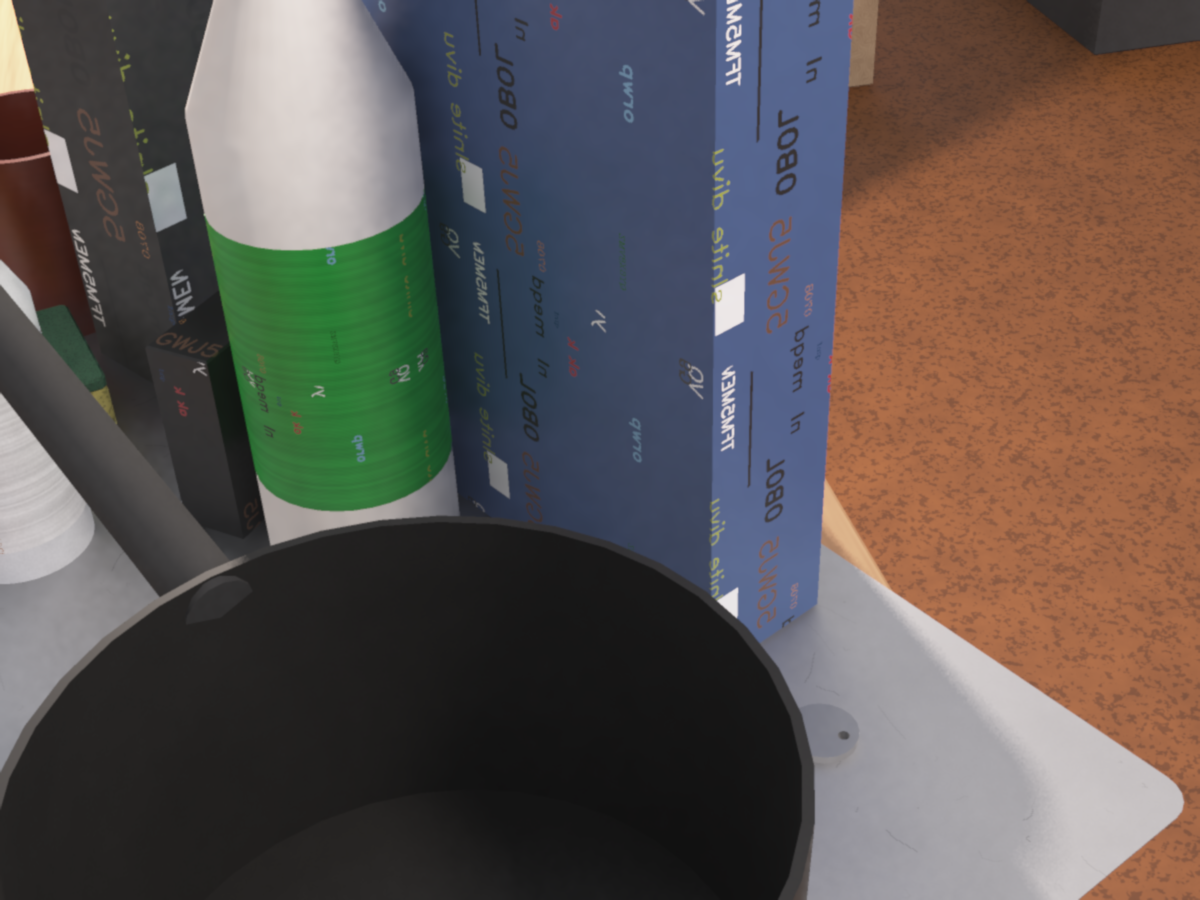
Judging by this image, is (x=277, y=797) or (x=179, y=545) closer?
(x=179, y=545)

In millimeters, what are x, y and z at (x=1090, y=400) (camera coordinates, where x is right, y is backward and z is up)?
(621, -2065, 63)

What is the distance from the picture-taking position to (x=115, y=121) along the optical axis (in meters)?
0.657

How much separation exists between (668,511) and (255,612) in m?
0.151

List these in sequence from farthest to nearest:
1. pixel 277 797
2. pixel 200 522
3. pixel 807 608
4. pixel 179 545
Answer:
pixel 200 522
pixel 807 608
pixel 277 797
pixel 179 545

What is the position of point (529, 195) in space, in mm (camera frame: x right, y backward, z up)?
(-23, -541, 84)

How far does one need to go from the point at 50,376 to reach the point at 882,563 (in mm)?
1409

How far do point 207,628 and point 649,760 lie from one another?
0.139 metres

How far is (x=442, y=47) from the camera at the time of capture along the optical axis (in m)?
0.544

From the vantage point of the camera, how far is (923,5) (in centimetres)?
314.2

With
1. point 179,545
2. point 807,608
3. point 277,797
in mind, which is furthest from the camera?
point 807,608

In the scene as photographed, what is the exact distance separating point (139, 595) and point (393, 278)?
6.79 inches

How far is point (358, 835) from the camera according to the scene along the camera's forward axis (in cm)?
52.5

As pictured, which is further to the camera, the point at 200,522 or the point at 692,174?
the point at 200,522

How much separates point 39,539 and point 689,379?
0.277m

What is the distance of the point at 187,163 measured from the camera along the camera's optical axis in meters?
0.676

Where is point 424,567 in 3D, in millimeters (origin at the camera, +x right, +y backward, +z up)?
(-52, -485, -35)

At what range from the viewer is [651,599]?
1.519ft

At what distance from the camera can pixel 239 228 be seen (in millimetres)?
539

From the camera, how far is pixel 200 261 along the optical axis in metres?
0.701

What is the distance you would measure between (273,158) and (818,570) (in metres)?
0.244

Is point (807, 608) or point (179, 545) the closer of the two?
point (179, 545)

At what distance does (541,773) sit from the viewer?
52.9cm
